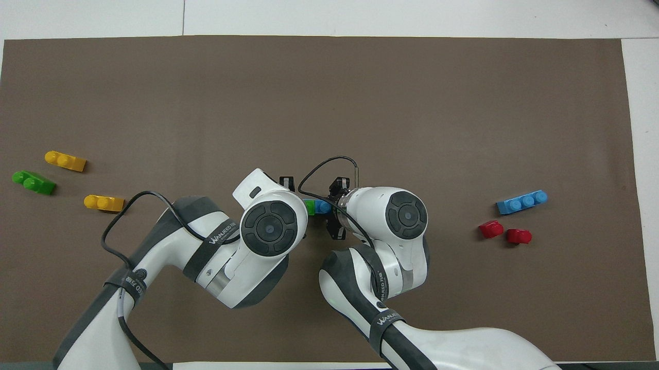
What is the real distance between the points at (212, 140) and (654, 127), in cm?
109.7
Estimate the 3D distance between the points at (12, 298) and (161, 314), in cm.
35.2
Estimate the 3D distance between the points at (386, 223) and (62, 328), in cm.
80.4
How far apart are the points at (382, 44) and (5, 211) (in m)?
1.007
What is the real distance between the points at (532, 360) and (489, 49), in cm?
76.9
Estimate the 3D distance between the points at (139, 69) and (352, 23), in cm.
55.4
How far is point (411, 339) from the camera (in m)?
0.424
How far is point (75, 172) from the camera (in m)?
0.856
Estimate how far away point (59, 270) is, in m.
0.836
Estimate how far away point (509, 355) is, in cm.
37.5
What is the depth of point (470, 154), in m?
0.868
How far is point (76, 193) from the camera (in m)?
0.855
